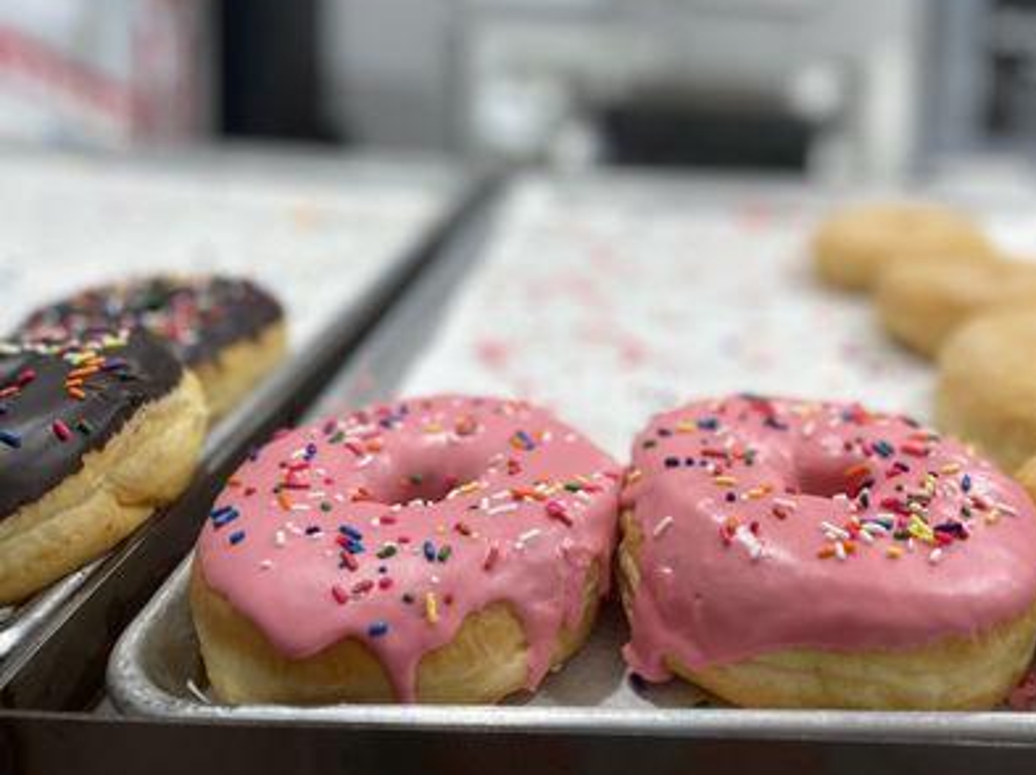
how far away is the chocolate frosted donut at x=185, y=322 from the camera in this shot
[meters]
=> 0.614 metres
